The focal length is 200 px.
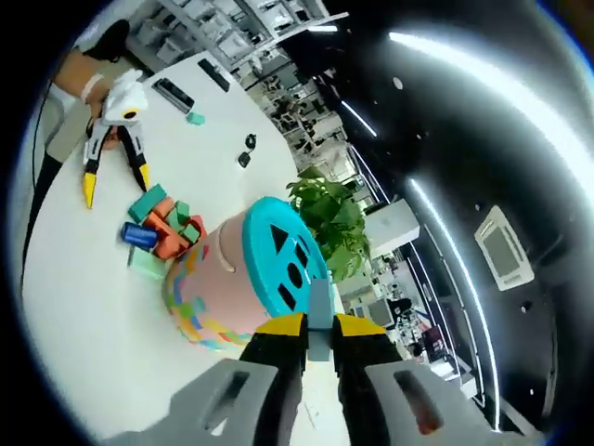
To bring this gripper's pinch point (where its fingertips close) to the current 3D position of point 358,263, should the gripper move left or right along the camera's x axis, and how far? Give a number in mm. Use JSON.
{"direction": "right", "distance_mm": 134}

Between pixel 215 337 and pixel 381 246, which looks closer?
pixel 215 337

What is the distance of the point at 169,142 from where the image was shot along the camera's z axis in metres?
0.342

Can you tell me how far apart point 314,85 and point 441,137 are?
4.432 m

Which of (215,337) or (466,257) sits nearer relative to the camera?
(215,337)

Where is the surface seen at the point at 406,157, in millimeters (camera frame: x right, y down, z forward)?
(2038, -1516, 3715)

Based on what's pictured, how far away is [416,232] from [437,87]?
4464mm

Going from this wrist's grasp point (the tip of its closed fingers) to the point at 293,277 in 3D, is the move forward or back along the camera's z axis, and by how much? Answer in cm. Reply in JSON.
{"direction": "forward", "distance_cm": 10.3}

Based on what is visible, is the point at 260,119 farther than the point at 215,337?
Yes

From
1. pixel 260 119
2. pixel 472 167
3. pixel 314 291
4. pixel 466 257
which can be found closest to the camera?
pixel 314 291

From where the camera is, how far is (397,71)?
2.135m

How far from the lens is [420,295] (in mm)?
4773

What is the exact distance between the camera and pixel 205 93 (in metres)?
0.599

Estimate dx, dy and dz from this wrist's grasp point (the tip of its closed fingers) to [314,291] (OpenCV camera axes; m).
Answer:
(-0.010, -0.010, 0.005)

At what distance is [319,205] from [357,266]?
23.7cm

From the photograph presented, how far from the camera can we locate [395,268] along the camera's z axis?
549.4 centimetres

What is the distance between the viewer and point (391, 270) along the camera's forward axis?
5529 mm

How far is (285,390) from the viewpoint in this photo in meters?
0.047

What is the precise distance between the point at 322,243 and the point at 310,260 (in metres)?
0.235

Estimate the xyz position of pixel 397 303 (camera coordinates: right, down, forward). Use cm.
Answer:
(122.6, 109.7, 246.8)

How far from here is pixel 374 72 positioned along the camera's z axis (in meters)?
2.698

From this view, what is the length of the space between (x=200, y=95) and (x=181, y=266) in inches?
28.42

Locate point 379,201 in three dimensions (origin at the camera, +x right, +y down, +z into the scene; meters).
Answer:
(2.112, -0.822, 5.905)

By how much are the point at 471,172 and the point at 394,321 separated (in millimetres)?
2349

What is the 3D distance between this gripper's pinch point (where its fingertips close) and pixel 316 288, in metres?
0.016

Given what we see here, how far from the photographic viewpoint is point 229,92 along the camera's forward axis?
0.870m

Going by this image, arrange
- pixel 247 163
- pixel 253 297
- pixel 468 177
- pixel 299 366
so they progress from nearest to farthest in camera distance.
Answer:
pixel 299 366 → pixel 253 297 → pixel 247 163 → pixel 468 177
